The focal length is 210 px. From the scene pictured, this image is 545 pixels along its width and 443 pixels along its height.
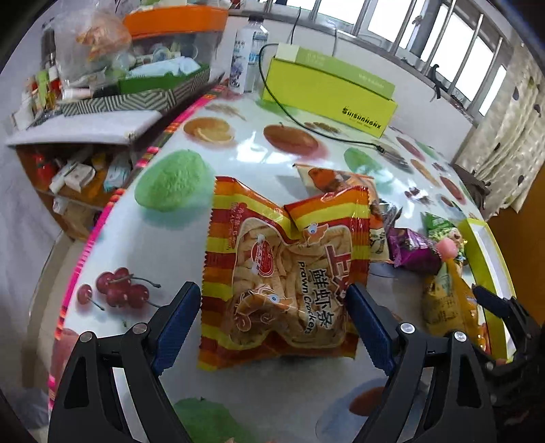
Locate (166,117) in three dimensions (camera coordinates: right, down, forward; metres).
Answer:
(-0.186, -0.200, 0.302)

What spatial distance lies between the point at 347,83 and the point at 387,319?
1.326 feet

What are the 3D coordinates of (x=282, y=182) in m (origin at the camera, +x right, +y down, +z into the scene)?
(0.013, -0.049, 0.221)

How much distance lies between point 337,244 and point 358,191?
0.036m

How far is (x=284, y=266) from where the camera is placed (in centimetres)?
10.9

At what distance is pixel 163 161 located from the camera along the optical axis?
202mm

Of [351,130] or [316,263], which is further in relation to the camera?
[351,130]

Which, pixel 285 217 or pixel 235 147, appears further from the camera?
pixel 235 147

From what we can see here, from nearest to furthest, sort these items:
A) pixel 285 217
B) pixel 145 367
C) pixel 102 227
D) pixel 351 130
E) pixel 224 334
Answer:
pixel 145 367 → pixel 224 334 → pixel 285 217 → pixel 102 227 → pixel 351 130

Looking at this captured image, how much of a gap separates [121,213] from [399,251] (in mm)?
263

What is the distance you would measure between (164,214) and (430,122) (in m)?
0.891

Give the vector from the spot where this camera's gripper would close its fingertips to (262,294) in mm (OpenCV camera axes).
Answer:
(-4, -4, -35)

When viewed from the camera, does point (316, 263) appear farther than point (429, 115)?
No

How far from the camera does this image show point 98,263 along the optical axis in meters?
0.125

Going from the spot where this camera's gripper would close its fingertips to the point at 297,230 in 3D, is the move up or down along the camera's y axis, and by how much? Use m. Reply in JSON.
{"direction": "up", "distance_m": 0.034}

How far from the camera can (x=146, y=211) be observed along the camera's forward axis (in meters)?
0.162

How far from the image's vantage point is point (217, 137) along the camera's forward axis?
247mm

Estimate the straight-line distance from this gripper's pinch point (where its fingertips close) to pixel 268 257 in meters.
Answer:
0.030

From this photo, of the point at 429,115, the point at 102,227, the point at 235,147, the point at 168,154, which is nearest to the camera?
the point at 102,227

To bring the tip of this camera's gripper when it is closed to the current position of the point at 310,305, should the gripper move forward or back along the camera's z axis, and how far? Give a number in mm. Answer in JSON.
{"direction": "back", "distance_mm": 29}

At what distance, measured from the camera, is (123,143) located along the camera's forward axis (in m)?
0.242

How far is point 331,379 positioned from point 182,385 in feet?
0.338

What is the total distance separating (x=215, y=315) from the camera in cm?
10.4

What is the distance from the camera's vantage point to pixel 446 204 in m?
0.312

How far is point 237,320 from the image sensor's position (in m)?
0.095

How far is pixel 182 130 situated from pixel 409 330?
306 mm

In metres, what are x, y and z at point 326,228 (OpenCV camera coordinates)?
(0.031, 0.000, 0.114)
